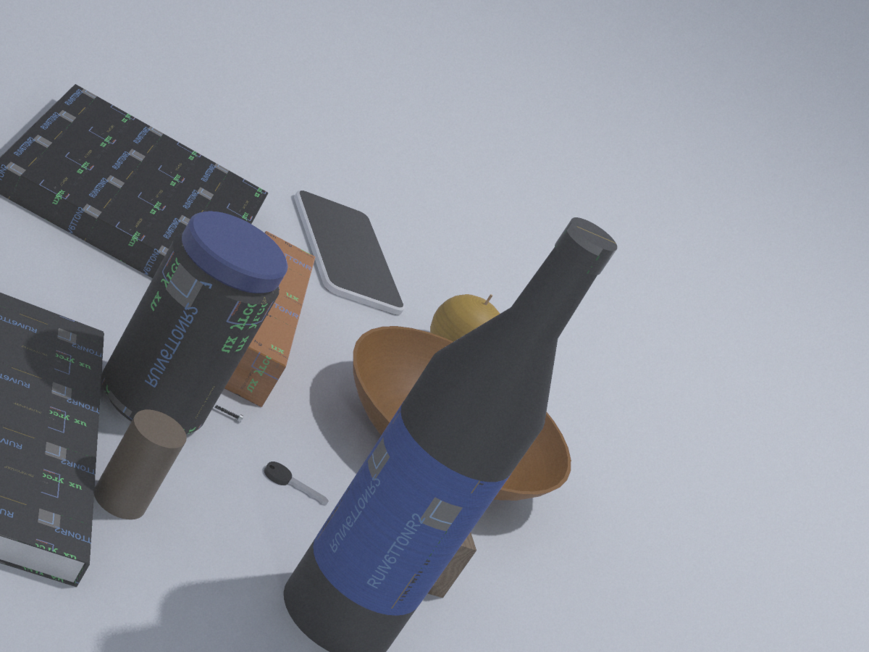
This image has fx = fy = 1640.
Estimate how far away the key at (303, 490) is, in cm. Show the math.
Actual size ~ 4.7 cm
Edges: (267, 466), (324, 504)
Size in the image = sqrt((324 - 267)**2 + (504 - 466)**2) = 69 px
Distance from the camera = focal length * actual size / size in the image = 1640 * 4.7 / 69 = 111.7 cm
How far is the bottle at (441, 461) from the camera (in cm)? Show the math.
Actual size ~ 30.5 cm
Edges: (319, 645), (597, 227)
Size in the image = sqrt((597 - 319)**2 + (645 - 227)**2) = 502 px
Distance from the camera = focal length * actual size / size in the image = 1640 * 30.5 / 502 = 99.6 cm
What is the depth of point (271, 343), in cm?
117.2
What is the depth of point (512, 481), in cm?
125.5
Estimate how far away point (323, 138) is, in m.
1.65
